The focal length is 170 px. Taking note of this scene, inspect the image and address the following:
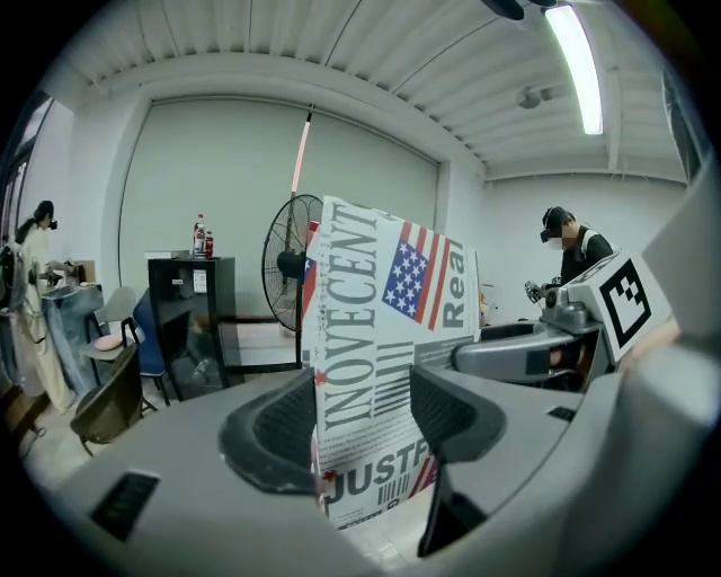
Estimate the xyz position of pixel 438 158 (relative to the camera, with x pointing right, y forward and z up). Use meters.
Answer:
(0.997, 1.765, 1.639)

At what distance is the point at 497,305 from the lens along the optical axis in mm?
2126

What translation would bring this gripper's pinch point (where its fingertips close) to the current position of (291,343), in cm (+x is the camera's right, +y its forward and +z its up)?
(-61.2, 126.6, -44.3)

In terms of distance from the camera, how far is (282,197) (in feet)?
4.250

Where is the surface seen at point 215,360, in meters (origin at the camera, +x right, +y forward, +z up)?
(-0.773, 0.702, -0.395)

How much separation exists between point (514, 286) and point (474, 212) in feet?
4.002

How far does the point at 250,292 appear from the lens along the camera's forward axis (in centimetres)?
135.4

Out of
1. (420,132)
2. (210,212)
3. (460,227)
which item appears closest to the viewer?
(210,212)

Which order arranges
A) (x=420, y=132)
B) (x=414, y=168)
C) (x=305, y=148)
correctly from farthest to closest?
1. (x=414, y=168)
2. (x=420, y=132)
3. (x=305, y=148)

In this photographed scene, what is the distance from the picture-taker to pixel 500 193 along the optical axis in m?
2.001

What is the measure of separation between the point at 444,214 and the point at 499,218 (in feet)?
3.565

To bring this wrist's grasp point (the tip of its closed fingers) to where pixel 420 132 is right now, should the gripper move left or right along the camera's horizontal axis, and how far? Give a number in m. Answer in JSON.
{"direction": "right", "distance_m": 0.653}

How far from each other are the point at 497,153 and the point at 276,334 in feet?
11.420

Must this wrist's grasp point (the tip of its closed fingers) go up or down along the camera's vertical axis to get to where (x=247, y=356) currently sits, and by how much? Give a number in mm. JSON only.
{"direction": "down", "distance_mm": 539}

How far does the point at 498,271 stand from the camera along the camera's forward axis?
6.986ft

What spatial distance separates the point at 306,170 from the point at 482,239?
2.622 metres

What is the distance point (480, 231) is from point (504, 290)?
0.954 meters

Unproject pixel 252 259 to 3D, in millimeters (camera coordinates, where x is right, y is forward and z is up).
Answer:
(-925, 1308, 226)

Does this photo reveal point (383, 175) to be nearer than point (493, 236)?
Yes

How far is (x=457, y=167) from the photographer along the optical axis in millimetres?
1811

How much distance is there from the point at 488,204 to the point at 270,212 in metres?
3.004

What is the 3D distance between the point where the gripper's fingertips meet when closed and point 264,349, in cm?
150.9

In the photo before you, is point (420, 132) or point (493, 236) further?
point (493, 236)

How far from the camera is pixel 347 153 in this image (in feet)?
4.650

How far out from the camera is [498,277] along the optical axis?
213.2 centimetres

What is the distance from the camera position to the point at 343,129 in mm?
1331

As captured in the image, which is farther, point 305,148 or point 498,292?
point 498,292
